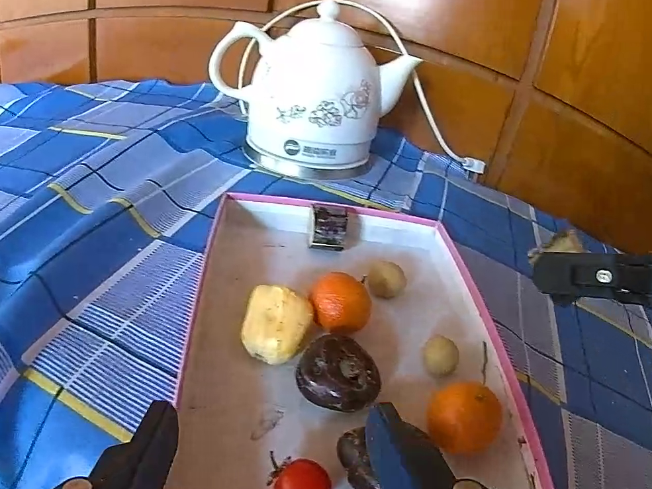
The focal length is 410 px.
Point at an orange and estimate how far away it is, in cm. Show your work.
Position in the image: (340, 302)
Endpoints: (310, 302), (371, 302)
Apparent size = 371 − 310 = 61 px
Real size ≈ 3.7 cm
Distance from the camera = focal length × real size ÷ apparent size = 410 × 3.7 ÷ 61 = 24.9 cm
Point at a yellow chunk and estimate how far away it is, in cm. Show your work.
Position in the image: (275, 324)
Endpoints: (267, 363), (287, 287)
Apparent size = √((287 − 267)² + (363 − 287)²) = 79 px
Real size ≈ 4.5 cm
Distance from the camera = focal length × real size ÷ apparent size = 410 × 4.5 ÷ 79 = 23.4 cm
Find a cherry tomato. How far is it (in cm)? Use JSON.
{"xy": [302, 488], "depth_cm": 15.9}
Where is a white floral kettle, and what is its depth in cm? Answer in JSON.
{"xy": [314, 99], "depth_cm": 37.1}
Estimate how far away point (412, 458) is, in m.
0.088
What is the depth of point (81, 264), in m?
0.264
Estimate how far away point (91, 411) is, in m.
0.195
